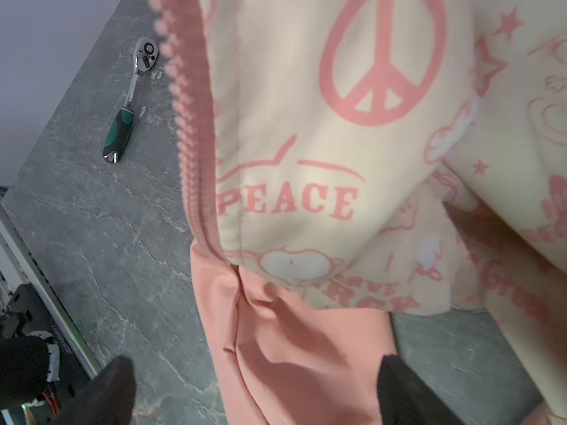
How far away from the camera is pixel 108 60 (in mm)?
436

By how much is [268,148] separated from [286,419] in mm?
197

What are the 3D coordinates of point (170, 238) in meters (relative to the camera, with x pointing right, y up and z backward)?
(-0.120, -0.025, -0.338)

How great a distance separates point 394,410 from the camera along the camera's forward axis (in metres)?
0.09

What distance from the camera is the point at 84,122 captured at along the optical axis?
1.395ft

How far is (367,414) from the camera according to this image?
23.2 cm

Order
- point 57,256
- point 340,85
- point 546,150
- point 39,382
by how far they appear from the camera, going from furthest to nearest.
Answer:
point 57,256 > point 39,382 > point 546,150 > point 340,85

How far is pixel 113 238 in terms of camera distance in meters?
0.36

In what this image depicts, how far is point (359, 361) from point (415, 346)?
0.04 m

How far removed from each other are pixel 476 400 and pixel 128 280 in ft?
1.04

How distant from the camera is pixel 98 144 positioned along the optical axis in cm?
40.7

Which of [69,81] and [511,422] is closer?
[511,422]

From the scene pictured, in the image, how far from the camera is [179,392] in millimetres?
302

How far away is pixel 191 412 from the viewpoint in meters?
0.29

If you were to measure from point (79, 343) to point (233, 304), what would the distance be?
9.20 inches

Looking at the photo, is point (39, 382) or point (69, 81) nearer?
point (39, 382)

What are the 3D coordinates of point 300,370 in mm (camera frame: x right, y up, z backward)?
(11, -102, -238)

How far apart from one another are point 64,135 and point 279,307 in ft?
1.32

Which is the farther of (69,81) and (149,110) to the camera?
(69,81)

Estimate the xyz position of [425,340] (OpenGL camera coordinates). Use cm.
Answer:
(9.8, -8.2, -24.5)

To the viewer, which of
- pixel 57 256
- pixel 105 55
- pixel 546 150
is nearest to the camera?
pixel 546 150

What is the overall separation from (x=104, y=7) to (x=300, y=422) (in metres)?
0.56

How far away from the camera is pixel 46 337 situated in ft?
1.16
